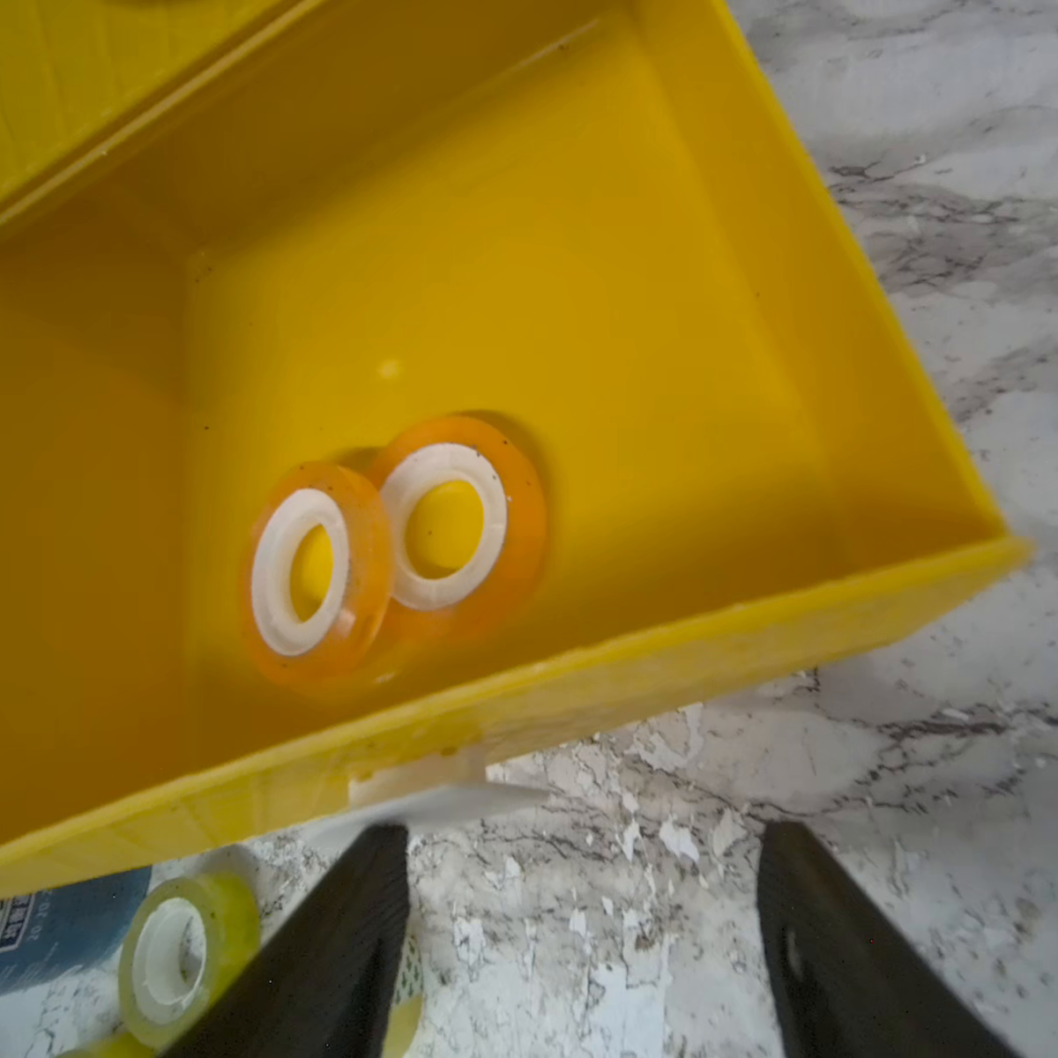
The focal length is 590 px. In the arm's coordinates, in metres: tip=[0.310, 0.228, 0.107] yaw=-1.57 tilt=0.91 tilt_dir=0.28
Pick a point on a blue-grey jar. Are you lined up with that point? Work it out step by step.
Blue-grey jar: at (12, 931)
Spot straight below the gripper: (678, 833)
Gap right in the picture ≈ -0.222 m
Gap up in the picture ≈ -0.032 m
Picture right, in the arm's axes = (cos(yaw), sin(yaw)) = (cos(-1.57), sin(-1.57)) = (0.001, -1.000)
Picture up, in the arm's axes = (-sin(yaw), cos(yaw)) = (1.000, 0.001)
Move = gap right × picture right + gap up × picture up = -0.222 × (0.001, -1.000) + (-0.032) × (1.000, 0.001) = (-0.032, 0.222) m
New position = tip + move = (0.310, 0.228) + (-0.032, 0.222) = (0.278, 0.450) m
Distance to move = √((-0.032)² + 0.222²) = 0.224 m
Lined up (within 0.02 m)? 0.224 ≥ 0.02, so no
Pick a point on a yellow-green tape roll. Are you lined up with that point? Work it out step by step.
Yellow-green tape roll: at (189, 945)
Spot straight below the gripper: (678, 833)
Gap right in the picture ≈ -0.192 m
Gap up in the picture ≈ -0.042 m
Picture right, in the arm's axes = (cos(yaw), sin(yaw)) = (cos(-1.57), sin(-1.57)) = (0.001, -1.000)
Picture up, in the arm's axes = (-sin(yaw), cos(yaw)) = (1.000, 0.001)
Move = gap right × picture right + gap up × picture up = -0.192 × (0.001, -1.000) + (-0.042) × (1.000, 0.001) = (-0.042, 0.192) m
New position = tip + move = (0.310, 0.228) + (-0.042, 0.192) = (0.268, 0.420) m
Distance to move = √((-0.042)² + 0.192²) = 0.197 m
Lined up (within 0.02 m)? 0.197 ≥ 0.02, so no
